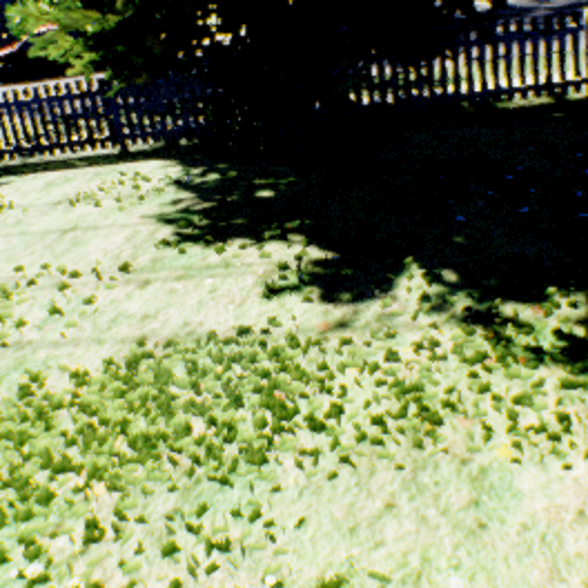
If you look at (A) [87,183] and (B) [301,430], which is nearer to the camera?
(B) [301,430]

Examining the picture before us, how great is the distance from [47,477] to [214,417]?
1.07 m

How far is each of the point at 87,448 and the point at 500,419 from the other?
2554mm

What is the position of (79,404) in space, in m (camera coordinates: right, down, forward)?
(-1.54, 0.75, 5.16)

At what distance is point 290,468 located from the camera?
14.1 feet

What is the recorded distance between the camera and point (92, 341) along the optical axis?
600 cm

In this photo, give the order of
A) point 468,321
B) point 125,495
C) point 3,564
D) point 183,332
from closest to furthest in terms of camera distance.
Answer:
point 3,564, point 125,495, point 468,321, point 183,332

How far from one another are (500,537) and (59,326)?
4.16 meters

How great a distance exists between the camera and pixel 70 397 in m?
5.29

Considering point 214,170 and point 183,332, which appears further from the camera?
point 214,170

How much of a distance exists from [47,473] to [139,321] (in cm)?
186

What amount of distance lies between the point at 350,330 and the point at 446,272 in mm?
1175

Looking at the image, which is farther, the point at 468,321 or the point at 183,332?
the point at 183,332

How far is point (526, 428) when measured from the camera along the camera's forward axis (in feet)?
14.1

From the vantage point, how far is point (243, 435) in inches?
179

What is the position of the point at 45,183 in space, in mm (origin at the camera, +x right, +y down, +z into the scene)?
(-3862, -1745, 10746)

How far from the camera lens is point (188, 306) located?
634 centimetres

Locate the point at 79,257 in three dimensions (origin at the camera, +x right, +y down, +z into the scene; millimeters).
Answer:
(-2378, -441, 7764)

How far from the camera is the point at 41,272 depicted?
7.38 m

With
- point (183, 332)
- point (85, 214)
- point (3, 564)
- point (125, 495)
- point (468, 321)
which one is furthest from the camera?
point (85, 214)

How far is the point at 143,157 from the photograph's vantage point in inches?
447

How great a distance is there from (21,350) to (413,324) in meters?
3.25

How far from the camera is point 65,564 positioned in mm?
3894
